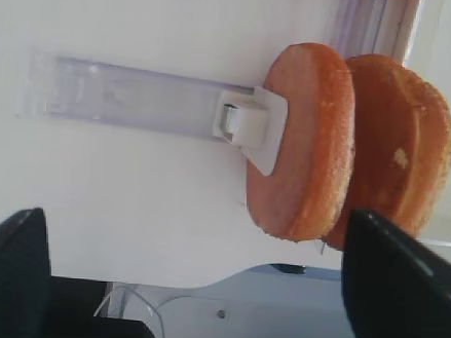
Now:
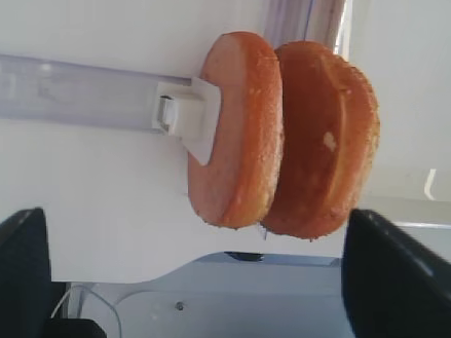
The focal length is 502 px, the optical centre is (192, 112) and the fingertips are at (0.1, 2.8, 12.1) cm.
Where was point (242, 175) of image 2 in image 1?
[310, 188]
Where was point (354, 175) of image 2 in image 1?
[426, 194]
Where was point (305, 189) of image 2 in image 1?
[372, 206]
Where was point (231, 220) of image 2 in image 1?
[295, 233]
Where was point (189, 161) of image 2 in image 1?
[249, 171]
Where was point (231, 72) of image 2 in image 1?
[300, 83]
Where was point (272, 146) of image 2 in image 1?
[343, 160]
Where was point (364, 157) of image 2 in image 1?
[437, 176]
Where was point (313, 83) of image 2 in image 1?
[384, 98]
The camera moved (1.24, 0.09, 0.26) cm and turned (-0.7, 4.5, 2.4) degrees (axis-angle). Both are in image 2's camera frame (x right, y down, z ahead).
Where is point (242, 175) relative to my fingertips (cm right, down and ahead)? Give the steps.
Same point in image 1: (310, 188)
Lens distortion: small
With the camera's turn undone = (310, 188) rotated by (0.7, -4.5, -2.4) degrees = (272, 177)
Disparity in x = 272 - 242 = 30 px
Pixels from centre = 272 - 192 = 80 px
Depth = (focal length × move right - pixels from centre × move ahead) / disparity = (502 × 1.24 - 80 × 0.26) / 30 = (622.48 - 20.8) / 30 = 601.68 / 30 = 20.1 cm
Right of the camera = (x - centre x) × depth / focal length = (242 - 192) × 20.1 / 502 = 2.0 cm
Down from the camera = (y - centre y) × depth / focal length = (175 - 112) × 20.1 / 502 = 2.5 cm
Offset = (right, down, depth) - fingertips = (2.0, 2.5, 20.1) - (0.1, 2.8, 12.1) = (1.9, -0.3, 8.0) cm
Between the fingers? no
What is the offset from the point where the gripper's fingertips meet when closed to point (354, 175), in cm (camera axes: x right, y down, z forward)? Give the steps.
Same point in image 1: (426, 194)
Lens distortion: small
With the camera's turn undone = (426, 194) rotated by (0.7, -4.5, -2.4) degrees = (382, 176)
Disparity in x = 382 - 354 = 28 px
Pixels from centre = 382 - 192 = 190 px
Depth = (focal length × move right - pixels from centre × move ahead) / disparity = (502 × 1.24 - 190 × 0.26) / 28 = (622.48 - 49.4) / 28 = 573.08 / 28 = 20.5 cm
Right of the camera = (x - centre x) × depth / focal length = (354 - 192) × 20.5 / 502 = 6.6 cm
Down from the camera = (y - centre y) × depth / focal length = (175 - 112) × 20.5 / 502 = 2.6 cm
Offset = (right, down, depth) - fingertips = (6.6, 2.6, 20.5) - (0.1, 2.8, 12.1) = (6.5, -0.2, 8.4) cm
Between the fingers? no
